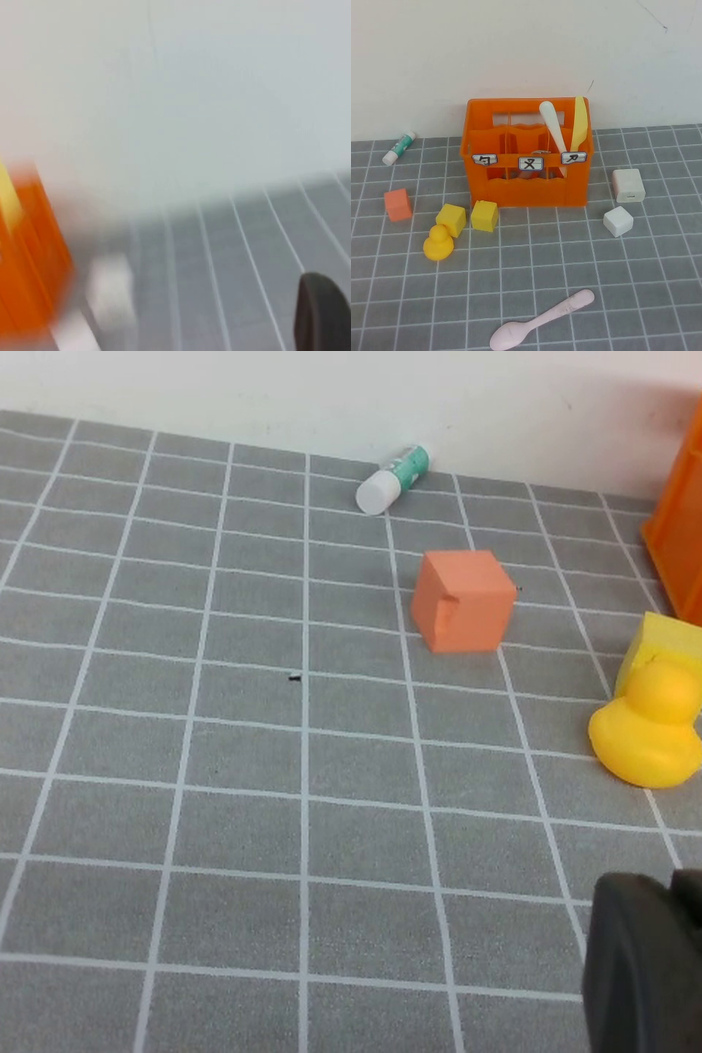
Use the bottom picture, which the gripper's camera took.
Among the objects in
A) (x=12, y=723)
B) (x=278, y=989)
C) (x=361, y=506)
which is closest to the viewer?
(x=278, y=989)

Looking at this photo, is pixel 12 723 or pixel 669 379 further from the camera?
pixel 669 379

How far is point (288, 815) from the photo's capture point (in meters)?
0.348

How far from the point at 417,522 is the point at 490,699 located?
166 mm

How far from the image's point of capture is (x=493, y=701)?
425 millimetres

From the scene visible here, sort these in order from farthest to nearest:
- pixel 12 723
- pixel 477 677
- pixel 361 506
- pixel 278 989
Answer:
pixel 361 506
pixel 477 677
pixel 12 723
pixel 278 989

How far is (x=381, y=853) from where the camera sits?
1.121 feet

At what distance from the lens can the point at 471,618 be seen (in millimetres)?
437

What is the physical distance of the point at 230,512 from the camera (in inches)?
20.60

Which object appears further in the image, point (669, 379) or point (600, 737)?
point (669, 379)

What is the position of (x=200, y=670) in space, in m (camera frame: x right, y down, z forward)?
(-0.070, -0.015, 0.408)

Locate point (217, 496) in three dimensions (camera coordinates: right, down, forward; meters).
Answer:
(-0.081, -0.125, 0.535)

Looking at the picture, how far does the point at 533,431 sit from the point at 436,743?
28.5 cm

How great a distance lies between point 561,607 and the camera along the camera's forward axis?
49.9 cm

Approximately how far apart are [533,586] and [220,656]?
19.5 centimetres

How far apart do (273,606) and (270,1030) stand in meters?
0.236

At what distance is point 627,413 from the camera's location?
57.9 centimetres

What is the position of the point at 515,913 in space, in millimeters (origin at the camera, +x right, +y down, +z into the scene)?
(61, 78, 330)

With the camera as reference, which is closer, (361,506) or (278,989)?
(278,989)

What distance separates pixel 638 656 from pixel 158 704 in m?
0.219

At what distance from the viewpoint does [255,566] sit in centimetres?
48.2

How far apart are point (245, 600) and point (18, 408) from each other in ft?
0.813

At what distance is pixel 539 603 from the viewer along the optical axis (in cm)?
49.8
